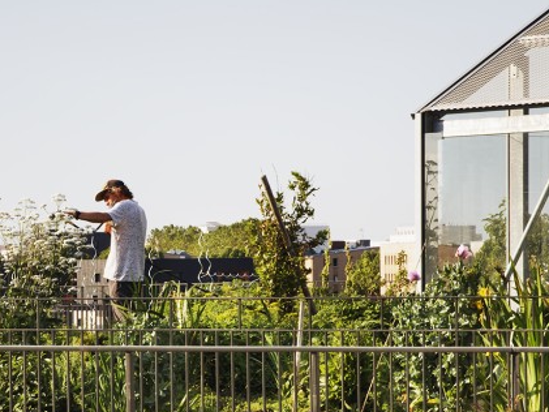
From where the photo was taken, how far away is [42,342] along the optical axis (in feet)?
37.4

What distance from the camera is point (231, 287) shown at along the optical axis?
14958 millimetres

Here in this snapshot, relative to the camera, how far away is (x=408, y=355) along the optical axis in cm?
837

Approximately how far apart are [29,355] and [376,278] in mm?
11027

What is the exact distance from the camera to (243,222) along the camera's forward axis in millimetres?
17144

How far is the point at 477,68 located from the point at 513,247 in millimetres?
1888

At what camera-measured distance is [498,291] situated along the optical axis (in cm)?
1086

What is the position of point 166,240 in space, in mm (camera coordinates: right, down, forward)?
(-5829, 1862, 70706)

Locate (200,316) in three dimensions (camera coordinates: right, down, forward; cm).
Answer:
(-70, 103, 1228)

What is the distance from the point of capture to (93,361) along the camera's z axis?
414 inches

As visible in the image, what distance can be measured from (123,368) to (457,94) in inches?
199

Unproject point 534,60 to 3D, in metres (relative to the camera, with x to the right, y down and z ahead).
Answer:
(2.57, -1.44, 13.31)

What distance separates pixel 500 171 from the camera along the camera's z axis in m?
13.2

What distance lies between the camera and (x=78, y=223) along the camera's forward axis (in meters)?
14.0

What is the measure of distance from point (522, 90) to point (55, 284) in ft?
16.6

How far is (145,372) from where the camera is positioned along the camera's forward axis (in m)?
10.4
